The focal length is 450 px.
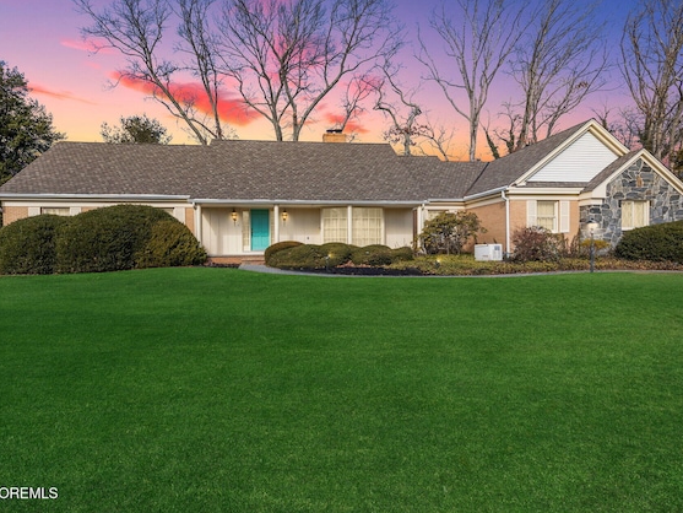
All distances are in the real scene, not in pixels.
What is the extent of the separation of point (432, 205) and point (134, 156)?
49.9 ft

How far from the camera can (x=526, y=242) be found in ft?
56.5

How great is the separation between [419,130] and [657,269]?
25.5 m

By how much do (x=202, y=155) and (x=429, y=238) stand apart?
40.1 feet

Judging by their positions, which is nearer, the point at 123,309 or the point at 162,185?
the point at 123,309

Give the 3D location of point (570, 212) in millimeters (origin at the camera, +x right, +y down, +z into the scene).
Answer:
(9907, -1886, 19776)

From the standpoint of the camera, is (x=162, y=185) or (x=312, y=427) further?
(x=162, y=185)

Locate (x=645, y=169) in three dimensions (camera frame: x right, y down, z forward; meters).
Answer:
(12.65, -3.60, 19.11)

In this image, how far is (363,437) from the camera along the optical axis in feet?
11.1

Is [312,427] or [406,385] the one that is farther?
[406,385]

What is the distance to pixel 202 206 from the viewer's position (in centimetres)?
2015

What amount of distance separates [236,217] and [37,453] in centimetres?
1815

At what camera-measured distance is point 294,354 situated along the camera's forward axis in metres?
5.55

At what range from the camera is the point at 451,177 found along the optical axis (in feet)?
83.4

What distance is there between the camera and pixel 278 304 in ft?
29.1

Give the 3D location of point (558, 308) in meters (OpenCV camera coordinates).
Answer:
(3.99, 0.96, 8.42)

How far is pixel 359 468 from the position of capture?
9.71 feet

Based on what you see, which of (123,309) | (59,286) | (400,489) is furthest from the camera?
(59,286)

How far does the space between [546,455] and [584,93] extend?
38.7m

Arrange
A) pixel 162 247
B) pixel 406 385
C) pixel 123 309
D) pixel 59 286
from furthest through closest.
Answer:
pixel 162 247, pixel 59 286, pixel 123 309, pixel 406 385

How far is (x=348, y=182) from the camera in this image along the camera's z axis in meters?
22.0

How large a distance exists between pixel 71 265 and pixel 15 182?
276 inches

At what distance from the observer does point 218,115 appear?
33.4 meters
